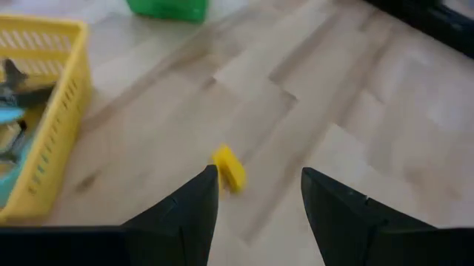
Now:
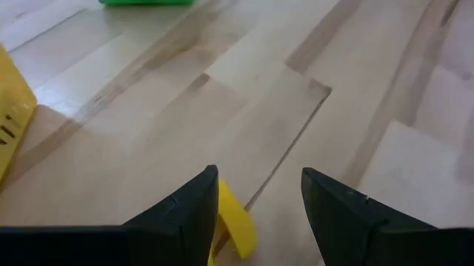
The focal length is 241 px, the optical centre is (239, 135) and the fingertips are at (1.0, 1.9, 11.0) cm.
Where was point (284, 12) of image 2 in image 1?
[269, 37]
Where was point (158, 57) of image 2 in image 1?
[180, 61]
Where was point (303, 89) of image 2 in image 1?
[278, 98]
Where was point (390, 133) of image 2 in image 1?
[330, 132]
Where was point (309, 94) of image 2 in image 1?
[283, 101]
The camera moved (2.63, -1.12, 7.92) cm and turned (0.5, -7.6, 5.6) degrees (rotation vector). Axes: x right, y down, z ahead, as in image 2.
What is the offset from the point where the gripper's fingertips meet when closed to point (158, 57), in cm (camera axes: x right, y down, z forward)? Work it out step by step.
In image 1: (180, 61)
Lens distortion: small
Without the rotation = (180, 61) rotated by (-0.5, 7.6, -5.6) degrees = (206, 70)
Parallax in x = 206 - 158 = 48 px
Pixels from centre = 206 - 239 = -33 px
Depth = (focal length * move right - pixels from centre * move ahead) / parallax = (241 * 2.63 - (-33) * 7.92) / 48 = (633.83 - (-261.36)) / 48 = 895.19 / 48 = 18.6 cm
Right of the camera = (x - centre x) * depth / focal length = (158 - 239) * 18.6 / 241 = -6.3 cm
Down from the camera = (y - centre y) * depth / focal length = (57 - 135) * 18.6 / 241 = -6.0 cm
Offset = (right, down, depth) - fingertips = (-6.3, -6.0, 18.6) - (1.0, 1.9, 11.0) = (-7.3, -7.9, 7.6) cm
Would the fingertips close on that exact spot? no
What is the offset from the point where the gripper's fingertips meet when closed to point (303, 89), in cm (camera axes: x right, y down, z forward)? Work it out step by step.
In image 1: (278, 98)
Lens distortion: small
Without the rotation = (278, 98) rotated by (-0.5, 7.6, -5.6) degrees = (308, 94)
Parallax in x = 308 - 303 = 5 px, too small to triangulate
Depth ~ 17.9 cm
Right of the camera = (x - centre x) * depth / focal length = (303 - 239) * 17.9 / 241 = 4.8 cm
Down from the camera = (y - centre y) * depth / focal length = (89 - 135) * 17.9 / 241 = -3.4 cm
Offset = (right, down, depth) - fingertips = (4.8, -3.4, 17.9) - (1.0, 1.9, 11.0) = (3.8, -5.3, 6.9) cm
Would the fingertips close on that exact spot? no
